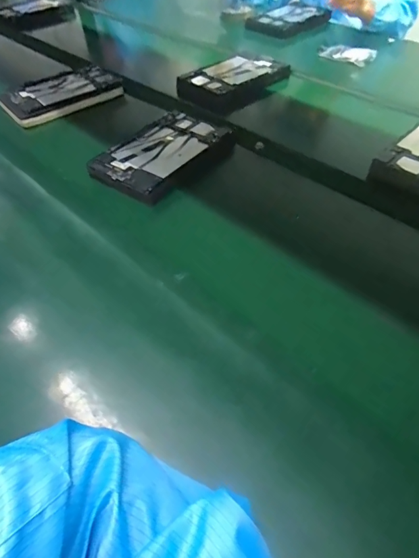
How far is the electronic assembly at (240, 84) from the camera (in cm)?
91.9
